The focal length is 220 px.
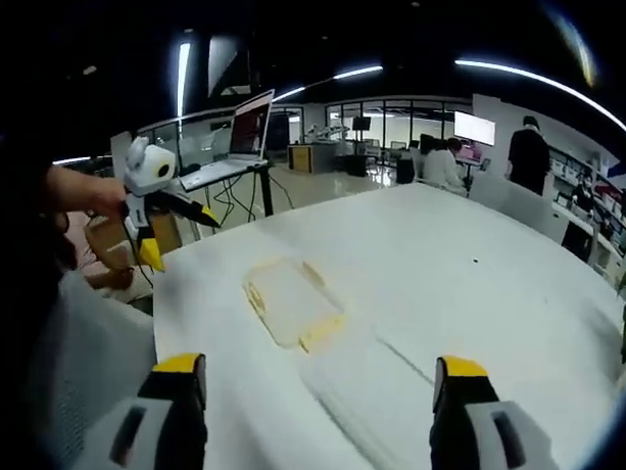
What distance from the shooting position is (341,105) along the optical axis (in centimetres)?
544.2

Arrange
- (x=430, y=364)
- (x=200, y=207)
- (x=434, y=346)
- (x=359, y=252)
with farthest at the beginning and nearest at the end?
1. (x=359, y=252)
2. (x=200, y=207)
3. (x=434, y=346)
4. (x=430, y=364)

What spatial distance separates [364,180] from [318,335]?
14.382 ft

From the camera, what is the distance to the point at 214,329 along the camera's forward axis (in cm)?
25.9

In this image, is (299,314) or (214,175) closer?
(299,314)

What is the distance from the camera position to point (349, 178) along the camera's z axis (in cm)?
449.3

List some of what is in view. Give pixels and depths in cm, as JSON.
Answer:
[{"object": "laptop", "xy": [240, 136], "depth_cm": 73.3}]

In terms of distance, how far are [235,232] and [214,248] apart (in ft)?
0.29

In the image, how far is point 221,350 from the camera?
0.23 m

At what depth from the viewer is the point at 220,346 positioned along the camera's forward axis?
0.23m

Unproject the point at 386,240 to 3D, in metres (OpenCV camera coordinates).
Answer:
(0.167, 0.011, 0.470)

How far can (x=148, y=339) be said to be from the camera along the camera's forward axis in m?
0.23

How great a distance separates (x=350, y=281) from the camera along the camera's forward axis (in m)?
0.35

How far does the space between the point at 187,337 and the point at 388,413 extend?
27.4cm

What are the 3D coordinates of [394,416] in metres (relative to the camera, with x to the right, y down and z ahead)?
(0.081, 0.177, 0.145)

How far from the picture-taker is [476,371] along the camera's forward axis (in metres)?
0.06

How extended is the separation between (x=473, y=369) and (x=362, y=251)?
36.8 centimetres

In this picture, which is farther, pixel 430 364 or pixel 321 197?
pixel 321 197
